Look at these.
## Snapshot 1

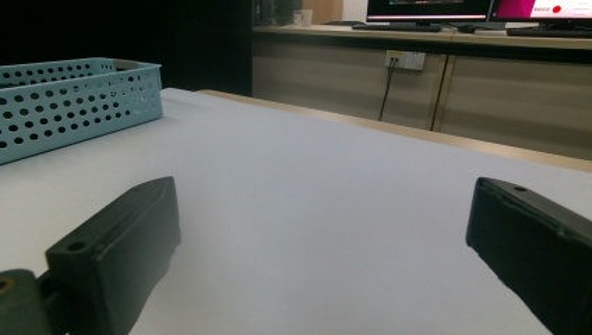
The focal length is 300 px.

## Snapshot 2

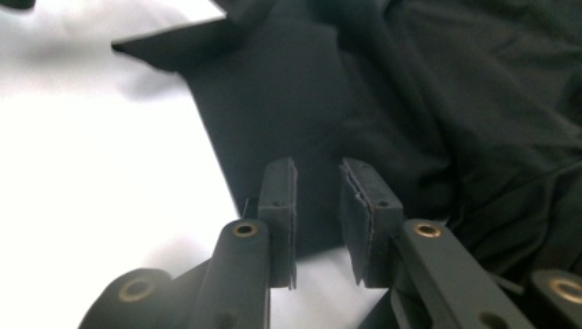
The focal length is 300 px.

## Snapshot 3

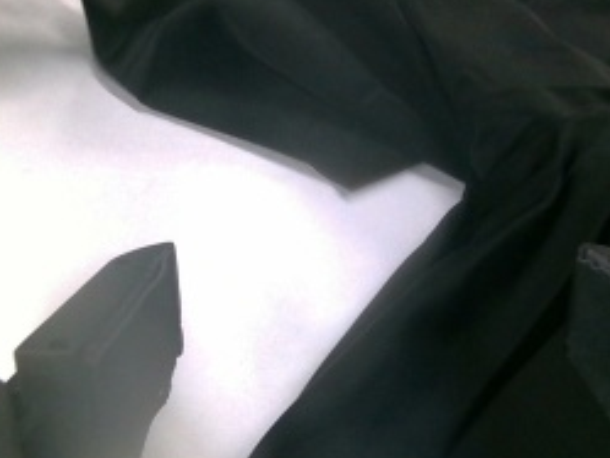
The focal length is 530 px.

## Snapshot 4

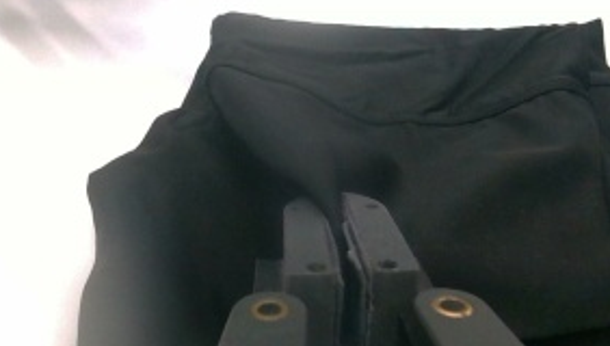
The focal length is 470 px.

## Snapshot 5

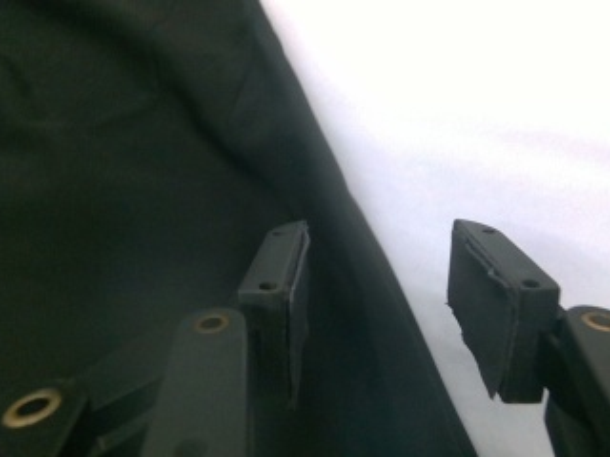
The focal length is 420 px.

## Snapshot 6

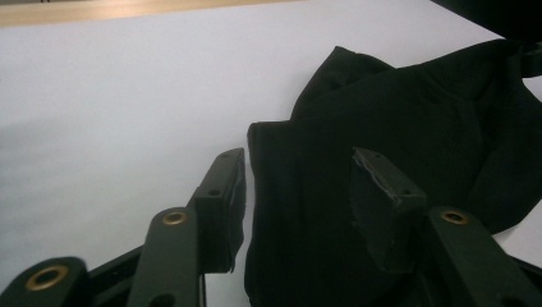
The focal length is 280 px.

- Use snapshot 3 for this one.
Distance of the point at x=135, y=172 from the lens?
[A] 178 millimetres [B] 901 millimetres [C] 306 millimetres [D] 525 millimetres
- [A]
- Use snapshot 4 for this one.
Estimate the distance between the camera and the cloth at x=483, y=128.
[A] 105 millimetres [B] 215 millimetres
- [B]
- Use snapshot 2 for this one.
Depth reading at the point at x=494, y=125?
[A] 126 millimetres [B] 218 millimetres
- [A]
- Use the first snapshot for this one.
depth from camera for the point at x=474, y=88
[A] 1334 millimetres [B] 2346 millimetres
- [A]
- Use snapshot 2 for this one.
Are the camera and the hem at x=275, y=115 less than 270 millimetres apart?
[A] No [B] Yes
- [B]
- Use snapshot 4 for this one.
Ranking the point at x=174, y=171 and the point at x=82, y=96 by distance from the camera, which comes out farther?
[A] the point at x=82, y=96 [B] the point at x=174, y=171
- [A]
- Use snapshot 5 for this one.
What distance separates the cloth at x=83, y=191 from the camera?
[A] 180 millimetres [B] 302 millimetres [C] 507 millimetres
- [A]
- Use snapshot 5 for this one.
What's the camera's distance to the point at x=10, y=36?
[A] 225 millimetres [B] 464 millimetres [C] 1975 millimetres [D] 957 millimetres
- [A]
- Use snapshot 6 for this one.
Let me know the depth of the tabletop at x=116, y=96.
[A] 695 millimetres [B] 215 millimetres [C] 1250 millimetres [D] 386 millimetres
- [B]
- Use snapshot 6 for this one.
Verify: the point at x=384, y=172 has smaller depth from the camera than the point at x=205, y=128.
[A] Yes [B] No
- [A]
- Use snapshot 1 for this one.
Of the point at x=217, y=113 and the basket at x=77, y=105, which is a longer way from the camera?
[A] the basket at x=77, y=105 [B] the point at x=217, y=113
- [B]
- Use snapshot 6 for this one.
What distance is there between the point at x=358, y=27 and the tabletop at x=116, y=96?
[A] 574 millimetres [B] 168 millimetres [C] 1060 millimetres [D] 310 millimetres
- [D]
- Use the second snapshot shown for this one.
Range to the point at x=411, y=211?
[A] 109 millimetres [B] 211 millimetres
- [A]
